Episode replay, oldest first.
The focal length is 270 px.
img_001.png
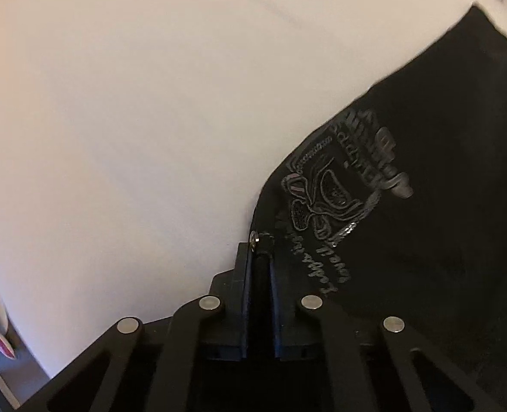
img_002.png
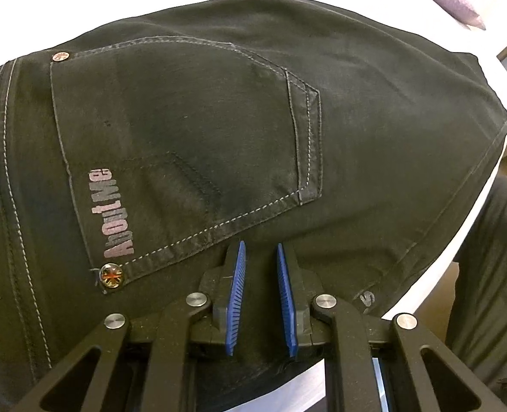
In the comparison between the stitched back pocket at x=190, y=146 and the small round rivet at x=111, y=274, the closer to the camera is the small round rivet.
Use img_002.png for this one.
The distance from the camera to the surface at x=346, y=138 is 16 cm.
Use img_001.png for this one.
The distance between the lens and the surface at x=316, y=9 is 21 cm.
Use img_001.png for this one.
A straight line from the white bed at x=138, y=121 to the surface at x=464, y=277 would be 26 cm long.
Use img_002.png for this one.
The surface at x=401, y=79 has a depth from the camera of 20 cm.
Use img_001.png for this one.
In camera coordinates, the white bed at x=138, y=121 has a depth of 16 cm.
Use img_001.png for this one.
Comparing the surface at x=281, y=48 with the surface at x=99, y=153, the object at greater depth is the surface at x=281, y=48.
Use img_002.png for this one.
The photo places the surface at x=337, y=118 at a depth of 17 cm.
